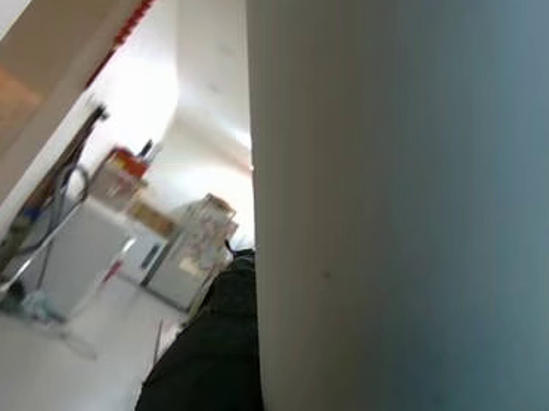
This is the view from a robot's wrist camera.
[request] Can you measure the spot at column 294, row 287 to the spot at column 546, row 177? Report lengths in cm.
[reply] 2.6 cm
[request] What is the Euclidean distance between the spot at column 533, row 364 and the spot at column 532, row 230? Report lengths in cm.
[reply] 1.3 cm
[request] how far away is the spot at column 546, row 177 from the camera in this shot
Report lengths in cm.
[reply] 5.5 cm
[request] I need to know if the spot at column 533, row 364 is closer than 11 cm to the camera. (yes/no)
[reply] Yes
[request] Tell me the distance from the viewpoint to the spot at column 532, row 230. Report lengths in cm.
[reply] 5.4 cm
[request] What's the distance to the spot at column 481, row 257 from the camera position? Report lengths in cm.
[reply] 5.3 cm
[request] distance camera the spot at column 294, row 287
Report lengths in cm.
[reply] 5.8 cm
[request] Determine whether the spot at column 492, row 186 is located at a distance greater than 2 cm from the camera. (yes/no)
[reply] Yes
